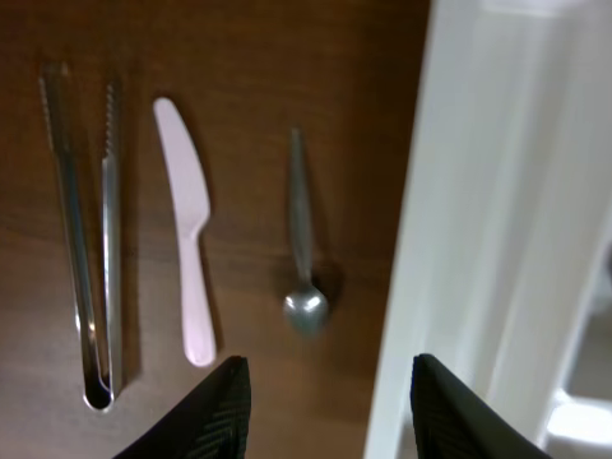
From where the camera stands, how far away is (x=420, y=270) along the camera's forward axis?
0.201m

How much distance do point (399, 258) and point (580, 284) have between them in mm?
90

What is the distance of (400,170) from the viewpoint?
0.234 m

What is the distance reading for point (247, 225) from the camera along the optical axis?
0.851 ft

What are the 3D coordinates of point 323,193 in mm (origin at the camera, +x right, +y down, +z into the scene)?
(10, -21, 246)

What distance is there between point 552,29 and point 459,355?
0.194m

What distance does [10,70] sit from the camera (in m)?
0.256

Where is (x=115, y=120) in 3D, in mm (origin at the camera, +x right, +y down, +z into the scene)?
(-113, -65, 254)

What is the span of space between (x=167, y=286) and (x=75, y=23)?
16.4 cm

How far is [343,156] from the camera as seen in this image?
0.779 ft

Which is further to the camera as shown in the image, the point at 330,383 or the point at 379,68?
the point at 330,383

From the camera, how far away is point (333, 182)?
9.56 inches

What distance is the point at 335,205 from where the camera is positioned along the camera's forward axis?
247 mm

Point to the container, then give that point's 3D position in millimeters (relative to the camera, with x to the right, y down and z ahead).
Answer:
(486,191), at (103, -21, 229)

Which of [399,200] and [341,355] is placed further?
[341,355]

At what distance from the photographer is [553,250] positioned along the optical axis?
0.211 meters

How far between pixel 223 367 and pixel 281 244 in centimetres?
17.4

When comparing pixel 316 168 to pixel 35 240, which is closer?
pixel 316 168
